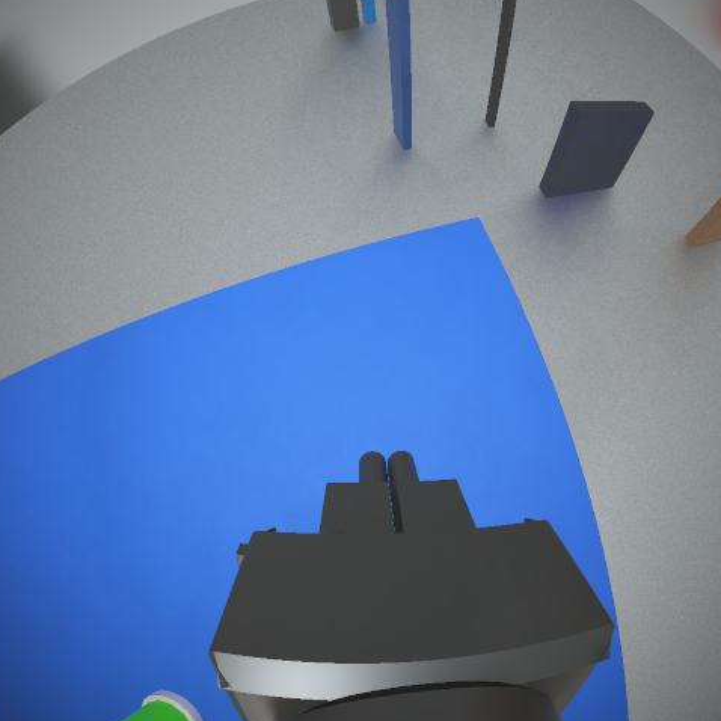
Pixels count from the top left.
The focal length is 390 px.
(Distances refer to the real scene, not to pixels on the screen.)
Operator: What's the spatial distance between the point at column 338, row 334 and the point at column 548, row 359?
Robot: 1156 mm
Operator: Where along the depth axis is the point at column 548, row 359, counting from the camera?
Robot: 1368 mm
Operator: Is the gap between the camera and the point at column 53, row 662 smaller than 200 mm?
Robot: Nope
Operator: What depth would a depth sensor at the camera report for the point at column 288, row 414?
Robot: 453 mm
Operator: Could you estimate how far the point at column 177, row 620 is from the camera?
Robot: 384 mm
